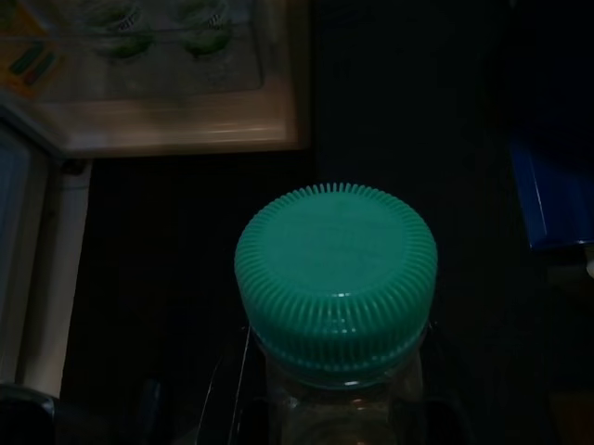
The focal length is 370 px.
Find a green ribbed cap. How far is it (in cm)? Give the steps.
Location: (337, 259)
Edges: (238, 281), (434, 281)
Size in the image = 434 − 238 = 196 px
True size ≈ 3.5 cm
Depth = focal length × true size ÷ size in the image = 370 × 3.5 ÷ 196 = 6.6 cm
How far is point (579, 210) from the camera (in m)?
0.618
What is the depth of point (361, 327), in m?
0.058
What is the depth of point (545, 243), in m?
0.603
